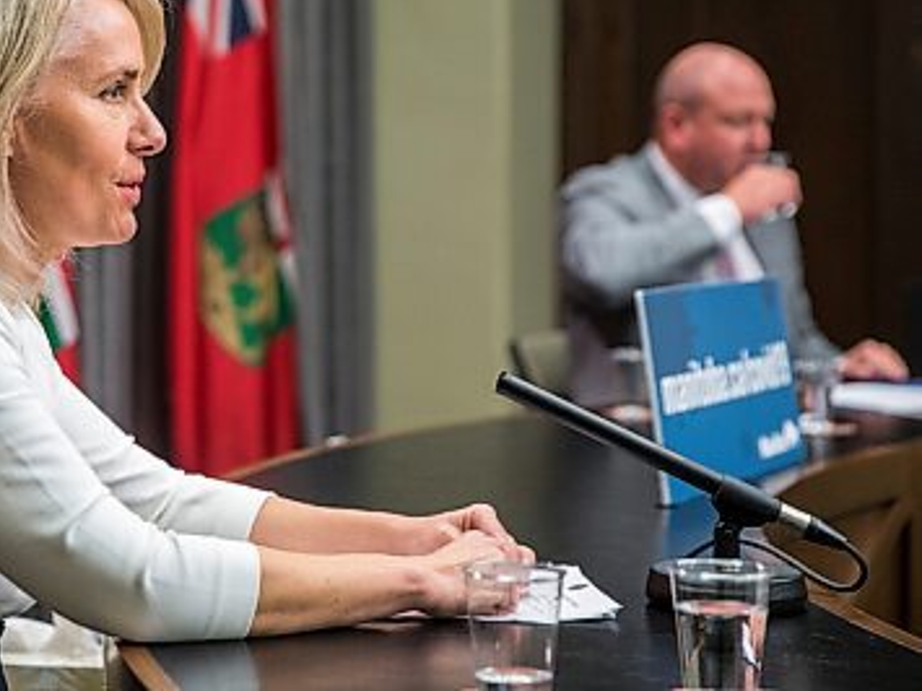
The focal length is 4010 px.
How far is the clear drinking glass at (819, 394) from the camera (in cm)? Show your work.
Opposite edges: (815, 360), (827, 438)
Real span across the view ~ 13.3 cm
Span in pixels = sqrt((827 - 815)**2 + (438 - 360)**2) = 79 px
Distance = focal length * real span / span in pixels = 4010 * 13.3 / 79 = 675.1 cm
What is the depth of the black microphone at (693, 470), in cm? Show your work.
Opposite edges: (497, 376), (849, 549)
Real span across the view ~ 34.4 cm
Span in pixels = sqrt((849 - 497)**2 + (549 - 376)**2) = 392 px
Distance = focal length * real span / span in pixels = 4010 * 34.4 / 392 = 351.9 cm
